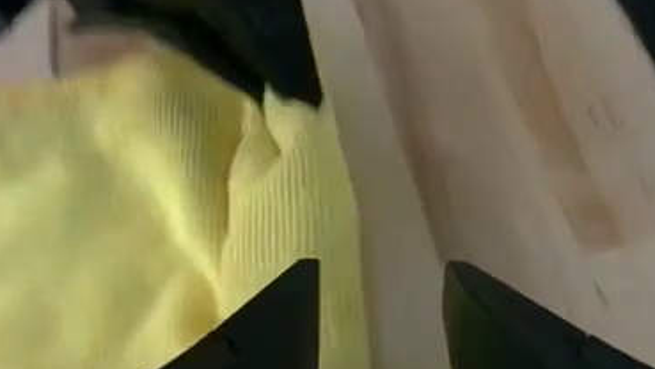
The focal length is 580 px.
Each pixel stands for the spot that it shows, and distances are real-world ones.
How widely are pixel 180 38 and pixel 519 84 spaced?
125mm

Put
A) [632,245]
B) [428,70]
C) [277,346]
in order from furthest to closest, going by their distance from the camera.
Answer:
[428,70] > [632,245] > [277,346]

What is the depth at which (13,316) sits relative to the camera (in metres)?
0.205

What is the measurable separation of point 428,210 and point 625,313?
69 mm

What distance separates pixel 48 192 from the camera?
8.76 inches

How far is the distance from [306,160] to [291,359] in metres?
0.101

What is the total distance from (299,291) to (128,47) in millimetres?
196

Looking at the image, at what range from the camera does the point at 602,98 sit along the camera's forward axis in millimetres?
204

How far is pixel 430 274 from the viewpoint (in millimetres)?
190

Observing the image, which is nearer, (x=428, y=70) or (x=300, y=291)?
(x=300, y=291)

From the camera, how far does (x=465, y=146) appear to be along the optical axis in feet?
0.677

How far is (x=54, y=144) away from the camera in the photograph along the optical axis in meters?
0.230

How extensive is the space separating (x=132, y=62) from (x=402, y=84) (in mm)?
109

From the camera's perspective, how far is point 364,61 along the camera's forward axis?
22.9 centimetres

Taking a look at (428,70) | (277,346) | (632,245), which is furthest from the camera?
(428,70)

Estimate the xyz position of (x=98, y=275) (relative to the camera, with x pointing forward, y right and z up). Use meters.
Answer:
(0.205, -0.081, -0.032)

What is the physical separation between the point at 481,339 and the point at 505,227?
0.114 meters

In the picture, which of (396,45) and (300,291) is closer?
(300,291)

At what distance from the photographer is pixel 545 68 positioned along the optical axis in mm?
214

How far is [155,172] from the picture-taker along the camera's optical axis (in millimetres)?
212

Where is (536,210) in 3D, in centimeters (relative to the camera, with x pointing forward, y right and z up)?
(19.2, 7.1, -0.9)

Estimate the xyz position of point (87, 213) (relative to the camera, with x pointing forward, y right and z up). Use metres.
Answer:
(0.216, -0.089, -0.011)

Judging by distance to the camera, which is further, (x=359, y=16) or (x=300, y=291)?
(x=359, y=16)
